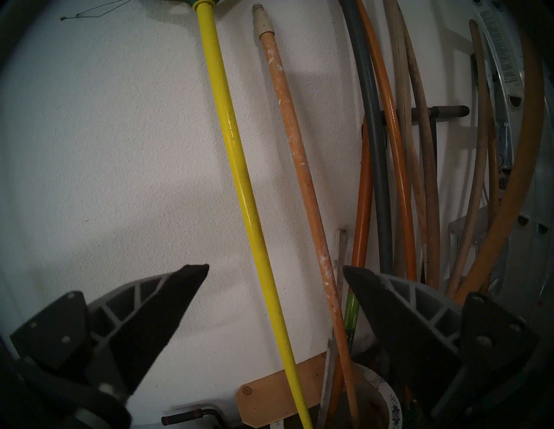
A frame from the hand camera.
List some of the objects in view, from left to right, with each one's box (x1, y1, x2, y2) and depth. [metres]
- yellow pole: [194, 0, 312, 429]; 0.267 m
- wooden board: [235, 353, 363, 428]; 0.523 m
- orange pole: [253, 4, 359, 429]; 0.316 m
- orange pole: [356, 0, 417, 281]; 0.410 m

